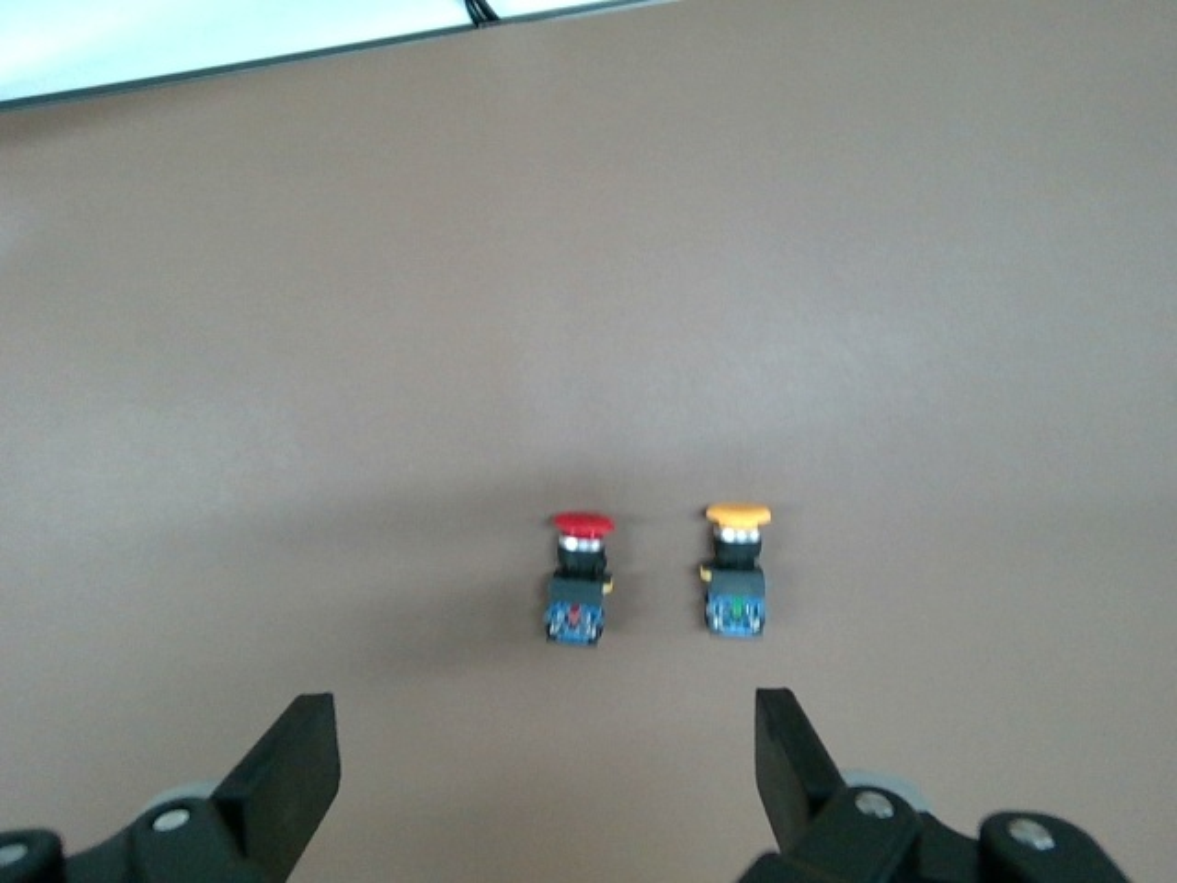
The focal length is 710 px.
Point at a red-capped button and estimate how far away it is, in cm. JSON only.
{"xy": [585, 525], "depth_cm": 43.8}
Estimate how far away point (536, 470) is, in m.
0.46
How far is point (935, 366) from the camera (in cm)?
44.0
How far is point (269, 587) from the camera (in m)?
0.48
